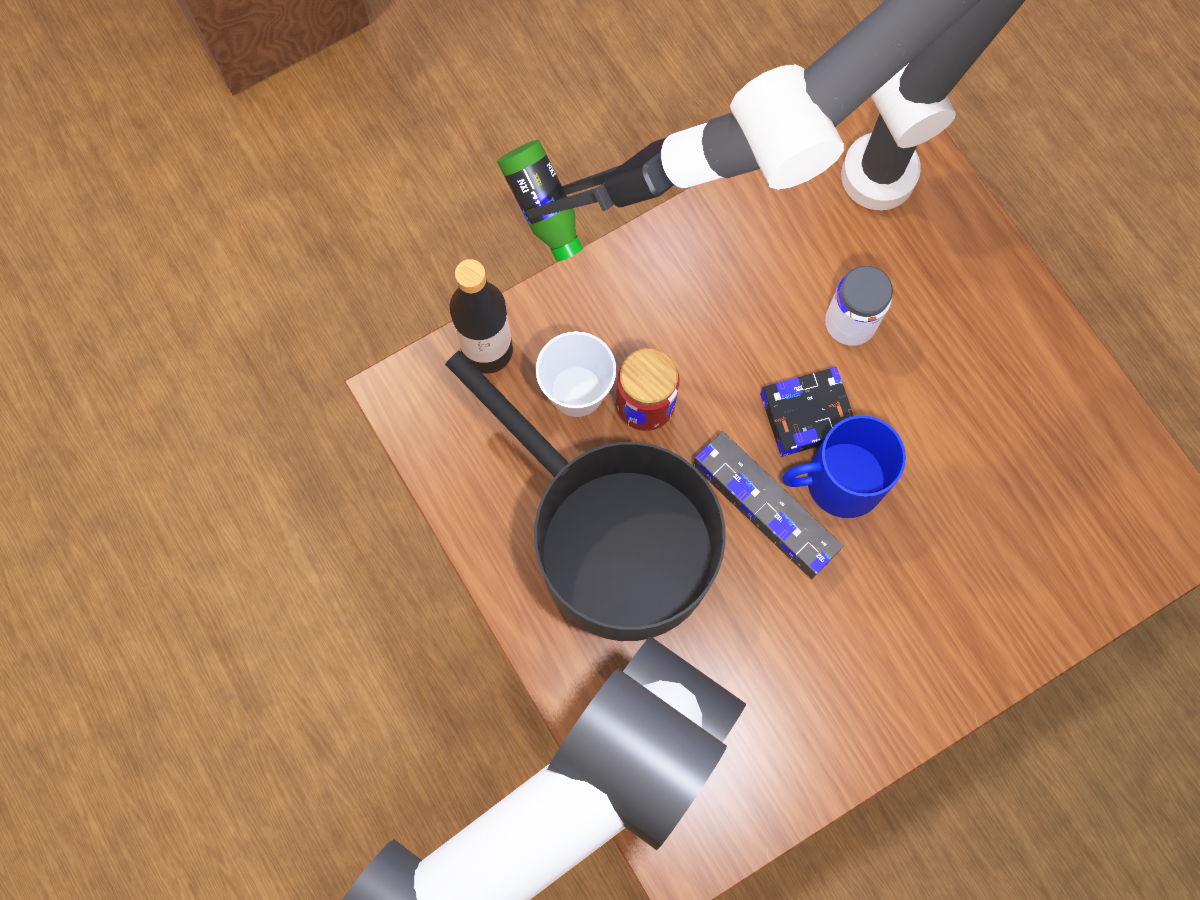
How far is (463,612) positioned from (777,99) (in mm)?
1381

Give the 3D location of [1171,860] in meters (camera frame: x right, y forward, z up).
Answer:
(0.915, 2.222, -0.657)

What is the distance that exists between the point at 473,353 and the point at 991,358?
60.2cm

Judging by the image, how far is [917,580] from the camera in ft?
5.083

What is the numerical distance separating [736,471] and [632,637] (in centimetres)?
21.9

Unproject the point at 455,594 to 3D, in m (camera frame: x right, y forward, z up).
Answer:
(-0.243, 2.331, -0.243)

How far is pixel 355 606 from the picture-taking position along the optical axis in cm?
232.5

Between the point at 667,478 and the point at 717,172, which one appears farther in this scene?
the point at 667,478

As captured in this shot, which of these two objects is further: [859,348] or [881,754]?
[859,348]

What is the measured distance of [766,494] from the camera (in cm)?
153.6

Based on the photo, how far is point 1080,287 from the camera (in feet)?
8.133

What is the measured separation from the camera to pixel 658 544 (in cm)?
155.5

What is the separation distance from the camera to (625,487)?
5.157 feet

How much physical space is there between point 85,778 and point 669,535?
1.226 meters

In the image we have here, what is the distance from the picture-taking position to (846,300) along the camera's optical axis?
1524 millimetres

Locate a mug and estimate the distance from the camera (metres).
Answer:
(854, 465), 1.579 metres

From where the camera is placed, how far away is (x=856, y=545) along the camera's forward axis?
5.116 ft
